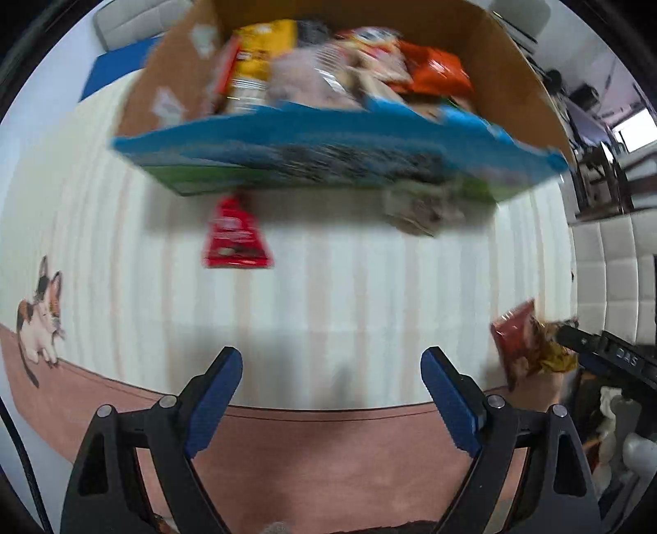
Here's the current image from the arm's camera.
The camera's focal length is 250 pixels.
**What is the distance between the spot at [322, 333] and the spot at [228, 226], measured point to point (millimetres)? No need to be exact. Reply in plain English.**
Best guess: 114 millimeters.

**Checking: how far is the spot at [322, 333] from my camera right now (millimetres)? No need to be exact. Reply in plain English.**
It's roughly 204 millimeters from the lens.

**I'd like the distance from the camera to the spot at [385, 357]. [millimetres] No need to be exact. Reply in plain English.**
Somewhere near 205 millimeters.

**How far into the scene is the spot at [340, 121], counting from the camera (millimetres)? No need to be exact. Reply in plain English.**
Looks like 110 millimeters.

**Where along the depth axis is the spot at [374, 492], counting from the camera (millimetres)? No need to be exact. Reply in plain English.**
Somewhere near 196 millimeters.

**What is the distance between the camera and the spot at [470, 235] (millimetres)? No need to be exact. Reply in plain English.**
Roughly 217 millimeters.

